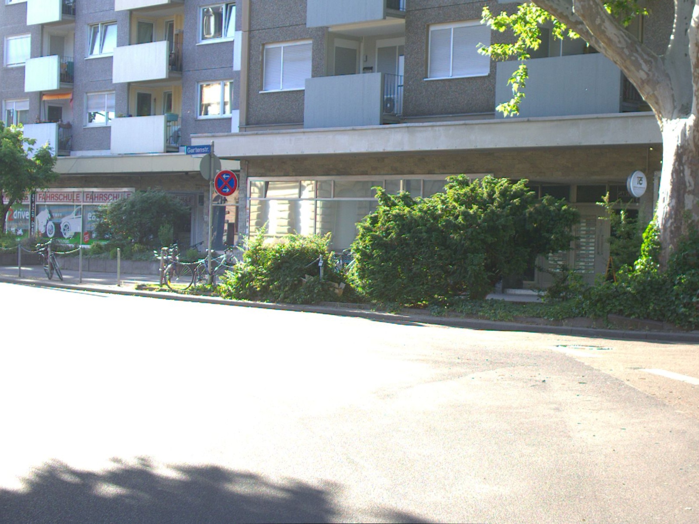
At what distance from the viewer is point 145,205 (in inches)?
1903

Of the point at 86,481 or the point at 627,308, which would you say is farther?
the point at 627,308

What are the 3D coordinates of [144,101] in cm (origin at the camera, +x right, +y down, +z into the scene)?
(-803, -625, 5865)

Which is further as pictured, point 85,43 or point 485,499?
point 85,43

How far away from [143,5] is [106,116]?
595 centimetres

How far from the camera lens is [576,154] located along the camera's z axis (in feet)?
115

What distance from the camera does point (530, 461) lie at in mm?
10214

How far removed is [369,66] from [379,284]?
15242 mm

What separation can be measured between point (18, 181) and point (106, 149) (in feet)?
14.6

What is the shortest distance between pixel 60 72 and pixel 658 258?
42.3m

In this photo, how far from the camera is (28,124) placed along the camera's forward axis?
58.4m

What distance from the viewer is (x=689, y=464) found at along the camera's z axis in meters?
10.2

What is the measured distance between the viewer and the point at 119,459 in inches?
389

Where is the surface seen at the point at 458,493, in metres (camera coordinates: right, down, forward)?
(0.65, 1.38, 8.96)

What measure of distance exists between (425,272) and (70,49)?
40.1 meters

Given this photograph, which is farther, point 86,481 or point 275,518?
point 86,481

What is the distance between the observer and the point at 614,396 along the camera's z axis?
13935 millimetres

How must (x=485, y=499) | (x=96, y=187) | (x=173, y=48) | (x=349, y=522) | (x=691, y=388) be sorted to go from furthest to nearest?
(x=96, y=187) → (x=173, y=48) → (x=691, y=388) → (x=485, y=499) → (x=349, y=522)

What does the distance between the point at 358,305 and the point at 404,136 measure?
31.0 ft

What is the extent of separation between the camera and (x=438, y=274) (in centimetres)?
2724

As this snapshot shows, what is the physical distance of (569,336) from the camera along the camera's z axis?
2255 centimetres

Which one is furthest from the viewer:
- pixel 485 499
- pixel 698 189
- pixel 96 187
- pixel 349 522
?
pixel 96 187

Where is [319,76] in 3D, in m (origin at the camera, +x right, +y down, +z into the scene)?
(-0.86, -5.21, 42.26)
